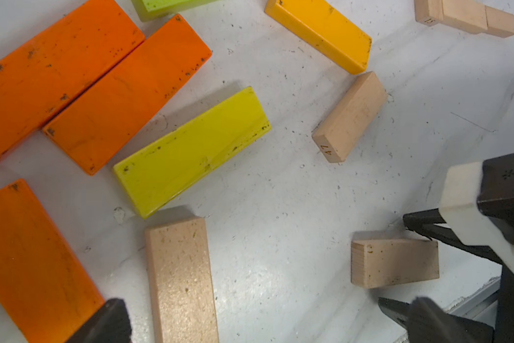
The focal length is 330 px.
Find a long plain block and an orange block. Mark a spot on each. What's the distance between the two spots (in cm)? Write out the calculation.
Long plain block: pixel (185, 314), depth ≈ 16.9 cm
Orange block: pixel (21, 263), depth ≈ 13.6 cm
Difference in the image plane ≈ 7.0 cm
Depth difference = 16.9 − 13.6 = 3.3 cm
Straight-line distance = √(difference in the image plane² + depth difference²) = √(7.0² + 3.3²) = 7.7 cm
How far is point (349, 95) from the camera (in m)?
0.26
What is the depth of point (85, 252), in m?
0.16
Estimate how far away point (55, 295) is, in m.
0.14
